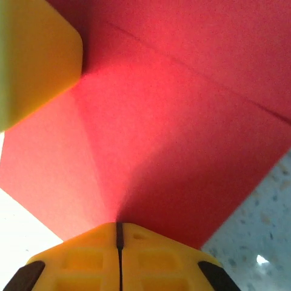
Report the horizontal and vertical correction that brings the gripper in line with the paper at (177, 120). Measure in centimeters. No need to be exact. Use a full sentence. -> The sideways and vertical offset from the gripper's axis to the paper at (177, 120) is 2cm to the right and 5cm up.
